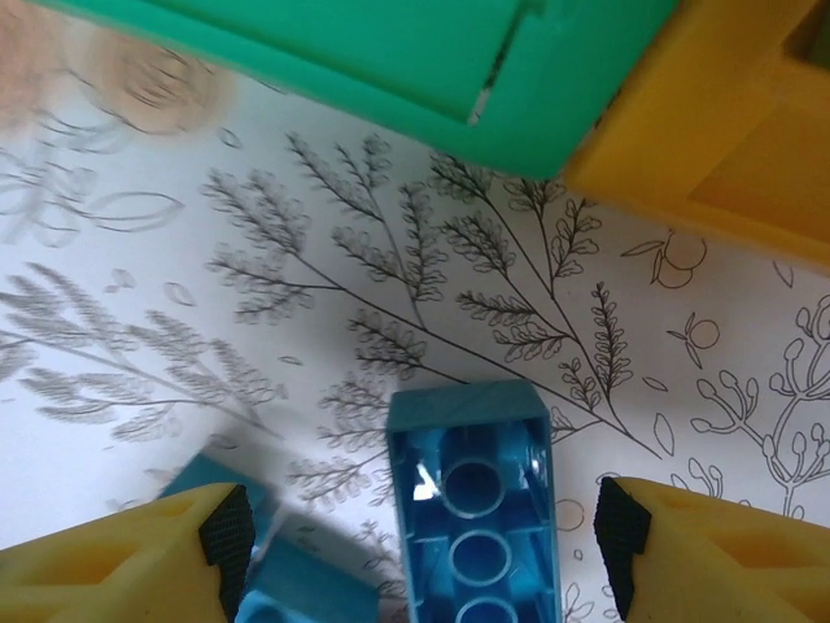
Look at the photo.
[request] How far should you strafe to line up with the upturned brick? Tell me briefly.
[reply] Something like 0.010 m right.
[request] Point the gripper at the upturned brick: going by the camera picture, up or down? Tell me briefly.
[reply] Move the hand down.
